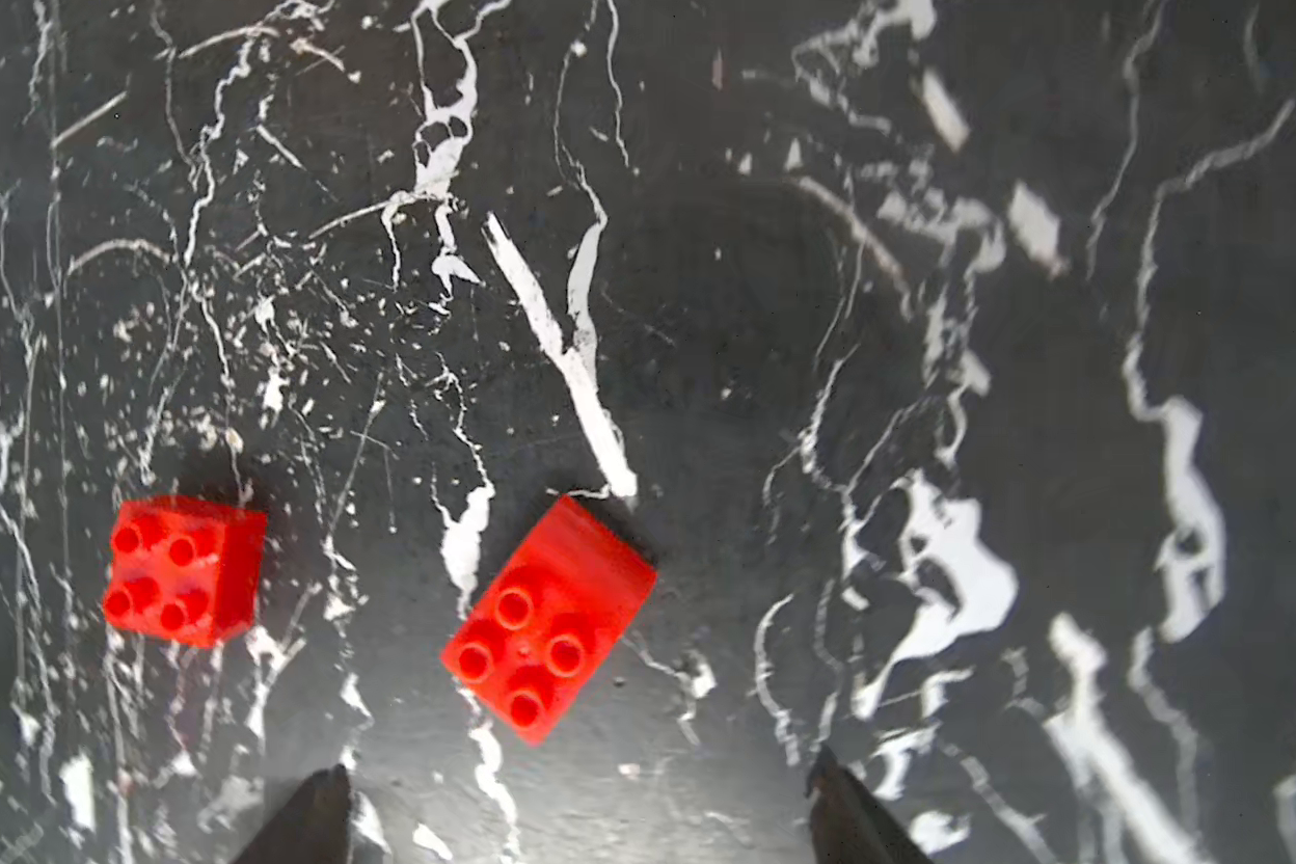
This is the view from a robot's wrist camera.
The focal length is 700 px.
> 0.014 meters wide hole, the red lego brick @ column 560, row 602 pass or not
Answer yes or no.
No.
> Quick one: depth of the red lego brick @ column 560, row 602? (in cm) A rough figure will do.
17
